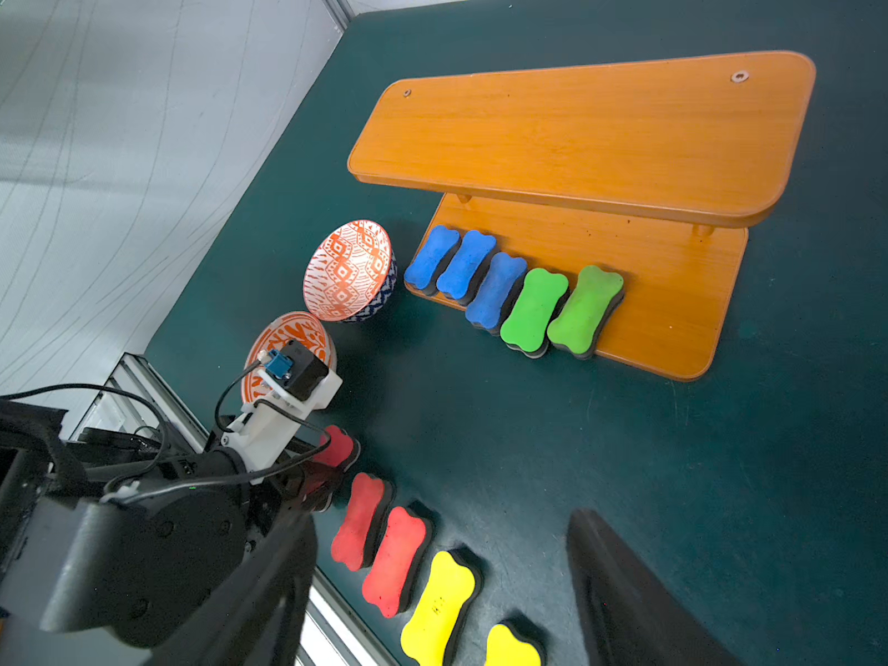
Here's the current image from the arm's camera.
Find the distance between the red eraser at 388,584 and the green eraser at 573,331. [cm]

My estimate is 24.7 centimetres.

